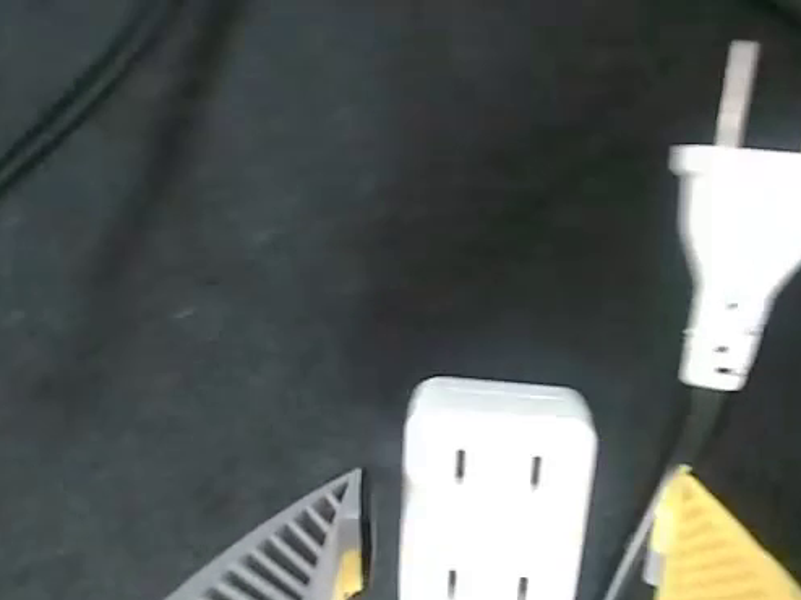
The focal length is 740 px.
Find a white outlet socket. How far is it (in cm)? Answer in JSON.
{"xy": [493, 535], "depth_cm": 12.1}
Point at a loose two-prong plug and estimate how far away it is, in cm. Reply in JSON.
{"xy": [756, 201], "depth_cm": 11.2}
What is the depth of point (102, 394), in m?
0.142
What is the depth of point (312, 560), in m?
0.103
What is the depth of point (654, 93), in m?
0.119
